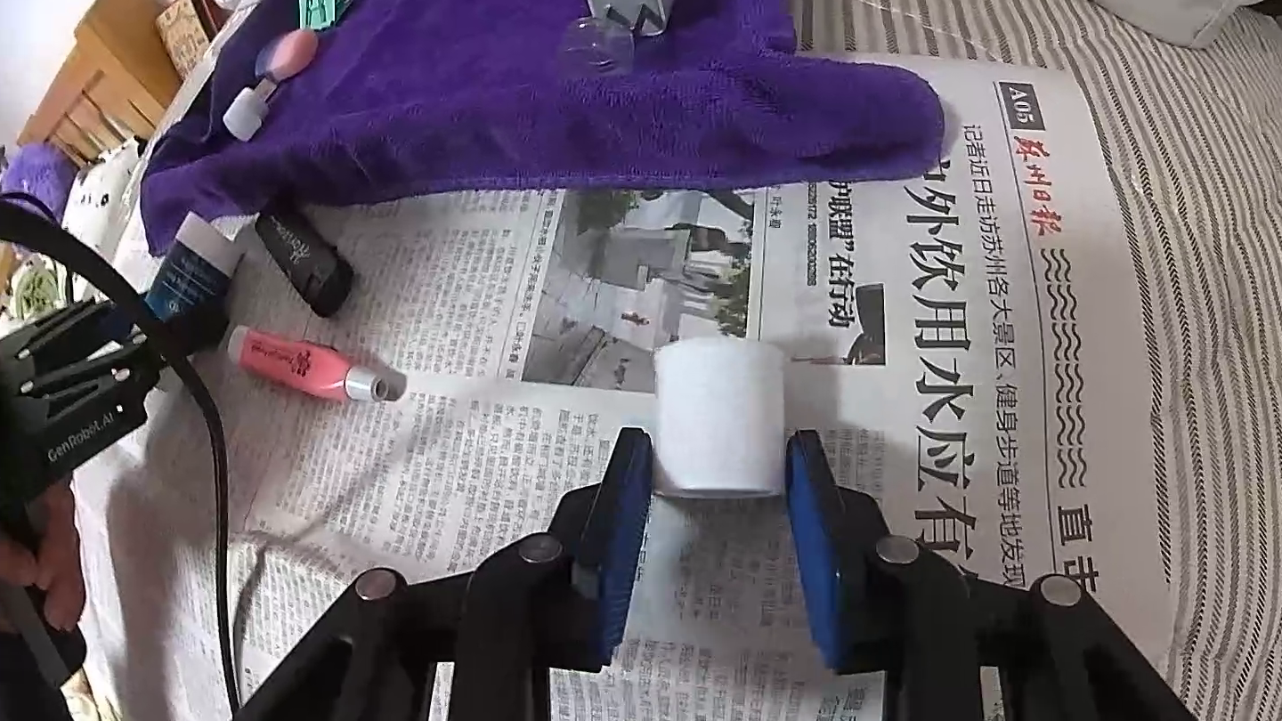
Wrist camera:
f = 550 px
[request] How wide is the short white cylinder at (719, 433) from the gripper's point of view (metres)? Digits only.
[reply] 0.026
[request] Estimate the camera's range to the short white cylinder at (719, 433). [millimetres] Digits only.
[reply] 103
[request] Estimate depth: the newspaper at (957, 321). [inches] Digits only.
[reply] 5.3
